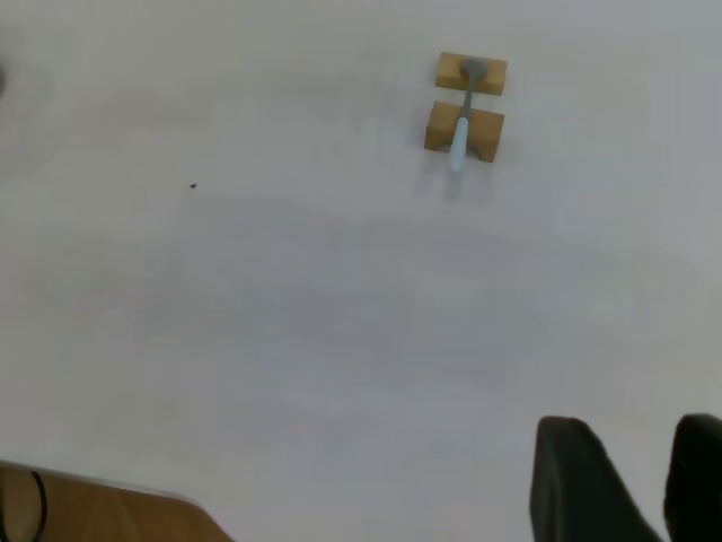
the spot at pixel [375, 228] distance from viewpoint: 21 inches
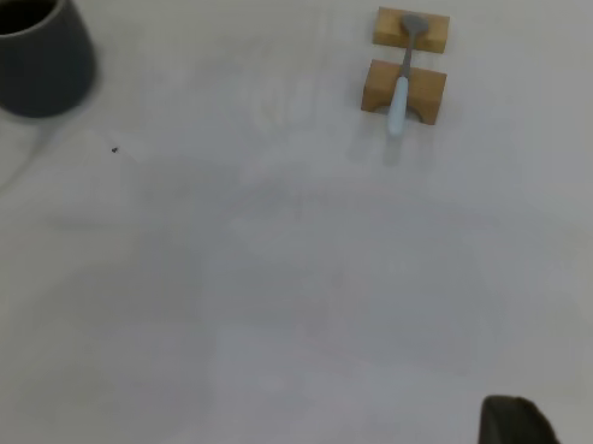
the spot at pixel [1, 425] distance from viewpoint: 18 inches
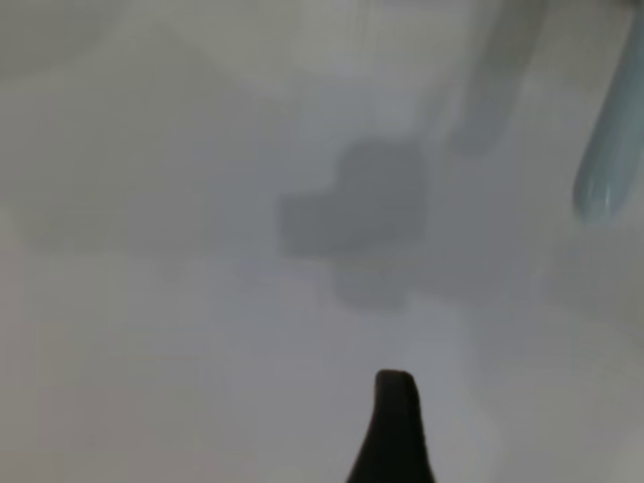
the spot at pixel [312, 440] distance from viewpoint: 9 inches
